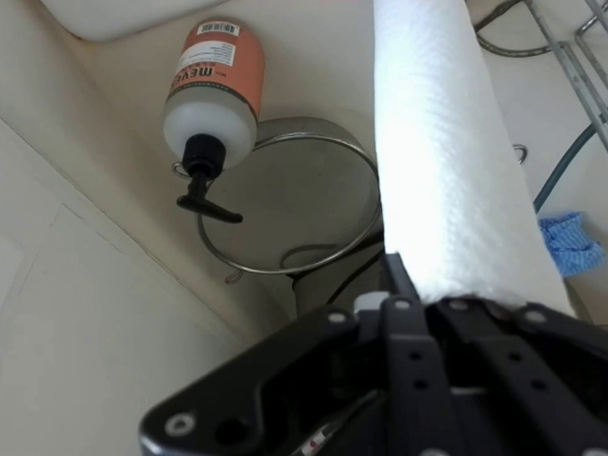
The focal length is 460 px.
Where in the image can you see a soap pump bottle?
(235, 76)

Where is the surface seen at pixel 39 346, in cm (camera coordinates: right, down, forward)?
(-19.3, 8.7, 34.7)

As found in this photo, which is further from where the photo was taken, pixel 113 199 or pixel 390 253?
pixel 113 199

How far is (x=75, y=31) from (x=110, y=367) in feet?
0.914

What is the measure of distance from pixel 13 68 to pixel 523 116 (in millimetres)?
432

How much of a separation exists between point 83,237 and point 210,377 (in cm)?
35.4

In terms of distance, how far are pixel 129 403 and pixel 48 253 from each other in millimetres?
156

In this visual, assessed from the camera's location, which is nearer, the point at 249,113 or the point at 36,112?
the point at 249,113

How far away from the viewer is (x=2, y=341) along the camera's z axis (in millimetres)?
321

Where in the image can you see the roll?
(450, 158)

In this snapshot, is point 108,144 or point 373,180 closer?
point 108,144

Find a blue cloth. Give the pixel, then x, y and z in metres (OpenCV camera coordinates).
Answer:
(574, 243), at (0.319, 0.018, 0.537)

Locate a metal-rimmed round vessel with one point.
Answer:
(292, 271)

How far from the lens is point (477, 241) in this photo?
0.455ft

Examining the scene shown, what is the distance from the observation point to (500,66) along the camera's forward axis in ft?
1.320

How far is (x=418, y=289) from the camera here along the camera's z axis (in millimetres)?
138

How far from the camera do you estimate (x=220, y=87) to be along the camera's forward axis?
0.308 metres

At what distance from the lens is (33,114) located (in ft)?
1.167

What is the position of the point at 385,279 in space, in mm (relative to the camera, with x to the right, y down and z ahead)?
(27, 17, 152)

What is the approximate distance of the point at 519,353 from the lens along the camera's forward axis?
0.097m

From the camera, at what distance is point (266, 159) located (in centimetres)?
46.5
